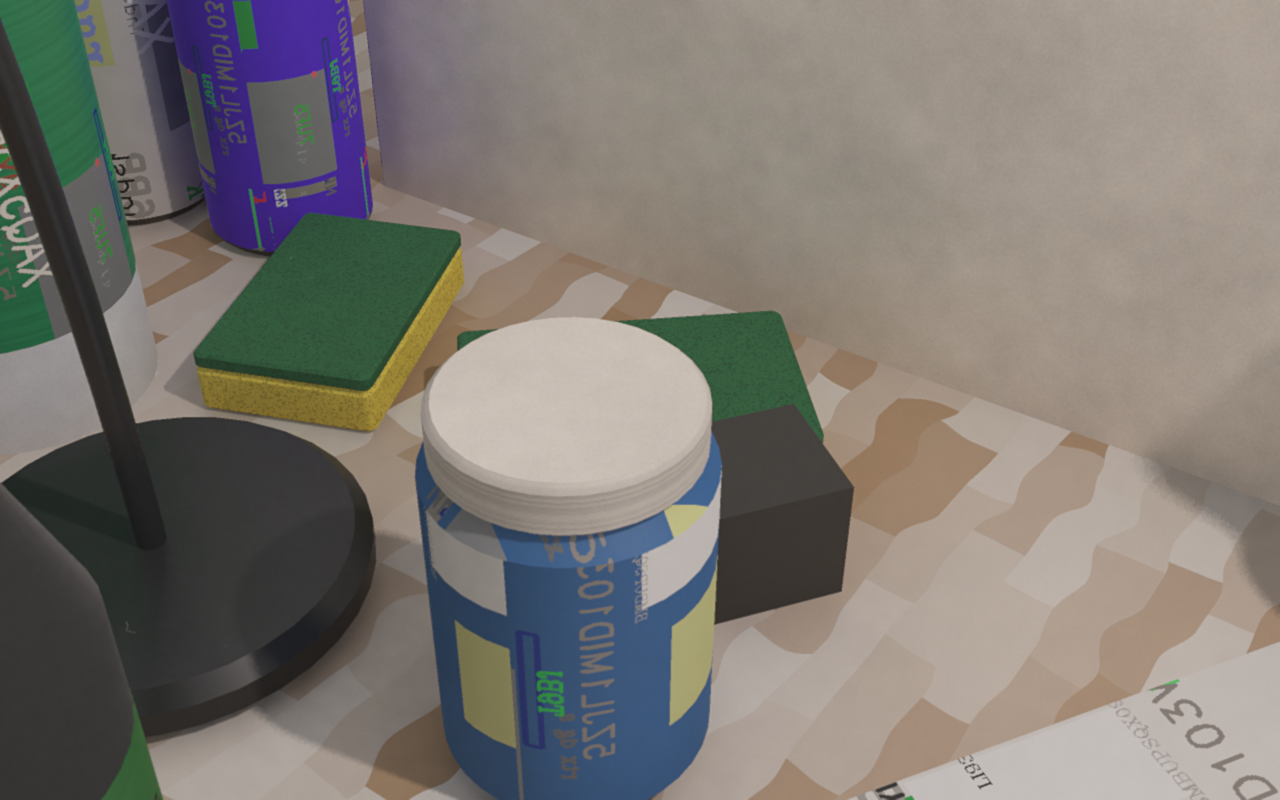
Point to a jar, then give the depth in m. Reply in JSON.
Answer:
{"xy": [571, 558], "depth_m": 0.322}

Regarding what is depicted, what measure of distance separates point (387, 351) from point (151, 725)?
0.16 metres

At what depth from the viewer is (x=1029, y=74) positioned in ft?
1.48

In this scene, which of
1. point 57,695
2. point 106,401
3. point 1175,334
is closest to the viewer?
point 57,695

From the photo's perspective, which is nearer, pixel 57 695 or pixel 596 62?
pixel 57 695

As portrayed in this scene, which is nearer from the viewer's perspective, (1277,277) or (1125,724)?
(1125,724)

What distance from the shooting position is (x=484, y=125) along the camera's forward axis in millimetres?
590

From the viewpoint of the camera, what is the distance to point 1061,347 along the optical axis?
0.49 m

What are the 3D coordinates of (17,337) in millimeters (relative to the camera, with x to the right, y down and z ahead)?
(-197, -20, 473)

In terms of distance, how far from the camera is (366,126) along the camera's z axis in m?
0.69

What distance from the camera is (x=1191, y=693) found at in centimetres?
41.5

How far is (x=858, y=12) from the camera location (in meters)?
0.47

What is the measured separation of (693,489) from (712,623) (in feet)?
0.17

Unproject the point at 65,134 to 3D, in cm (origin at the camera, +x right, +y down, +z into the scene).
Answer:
(-17.6, -8.1, 45.6)

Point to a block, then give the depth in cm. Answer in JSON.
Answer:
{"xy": [778, 514], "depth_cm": 41.7}

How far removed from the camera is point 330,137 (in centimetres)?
57.2

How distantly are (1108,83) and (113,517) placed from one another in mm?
322

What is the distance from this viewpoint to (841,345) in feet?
1.79

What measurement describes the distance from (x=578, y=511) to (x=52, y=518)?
207 mm
